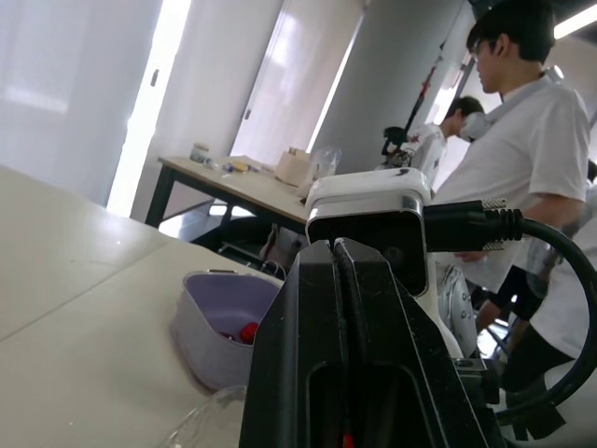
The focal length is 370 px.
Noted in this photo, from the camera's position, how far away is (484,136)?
3.280 feet

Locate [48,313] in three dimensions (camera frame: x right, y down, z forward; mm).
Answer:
(-274, 97, 397)

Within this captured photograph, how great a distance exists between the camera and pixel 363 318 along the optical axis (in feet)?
0.204

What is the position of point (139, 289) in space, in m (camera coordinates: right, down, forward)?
(-0.220, 0.090, 0.503)

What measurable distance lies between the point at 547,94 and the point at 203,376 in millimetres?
1029

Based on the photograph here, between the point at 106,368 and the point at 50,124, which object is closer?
the point at 106,368

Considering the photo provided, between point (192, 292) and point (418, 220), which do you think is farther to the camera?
point (192, 292)

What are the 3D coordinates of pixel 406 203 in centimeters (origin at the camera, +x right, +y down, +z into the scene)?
(3.8, -0.8, 12.9)

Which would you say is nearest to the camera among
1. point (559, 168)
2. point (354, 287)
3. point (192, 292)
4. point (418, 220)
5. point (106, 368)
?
point (354, 287)

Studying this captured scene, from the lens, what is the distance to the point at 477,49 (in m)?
1.014

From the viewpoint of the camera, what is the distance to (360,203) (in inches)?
5.24

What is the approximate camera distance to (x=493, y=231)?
5.20 inches

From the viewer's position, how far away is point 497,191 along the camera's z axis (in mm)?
959

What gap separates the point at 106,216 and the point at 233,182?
783 millimetres

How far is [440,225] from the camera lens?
0.135m

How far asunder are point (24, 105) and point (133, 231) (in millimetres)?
532

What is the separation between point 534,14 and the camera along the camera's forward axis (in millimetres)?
935

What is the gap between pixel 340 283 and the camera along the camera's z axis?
7.2 cm

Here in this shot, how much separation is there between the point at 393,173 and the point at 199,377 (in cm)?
32.2

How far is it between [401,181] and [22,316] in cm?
42.0

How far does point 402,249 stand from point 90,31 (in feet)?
3.941

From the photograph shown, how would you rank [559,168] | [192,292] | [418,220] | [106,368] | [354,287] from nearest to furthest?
[354,287] → [418,220] → [106,368] → [192,292] → [559,168]

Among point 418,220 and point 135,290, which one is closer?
point 418,220
